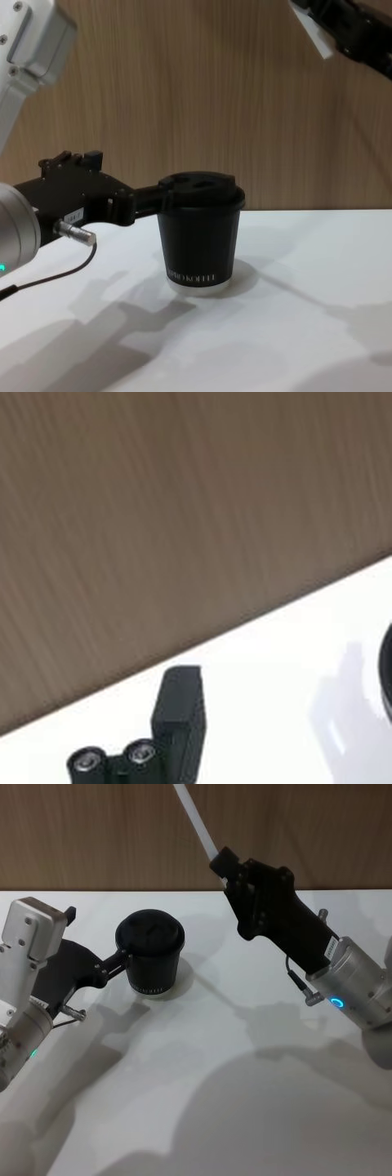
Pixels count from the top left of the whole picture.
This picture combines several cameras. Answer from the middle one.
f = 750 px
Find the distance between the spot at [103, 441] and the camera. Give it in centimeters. 34.4
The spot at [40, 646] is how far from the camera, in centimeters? 38.9
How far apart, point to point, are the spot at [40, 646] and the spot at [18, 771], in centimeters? 6.2
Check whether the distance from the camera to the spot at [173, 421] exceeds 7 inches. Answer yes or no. yes
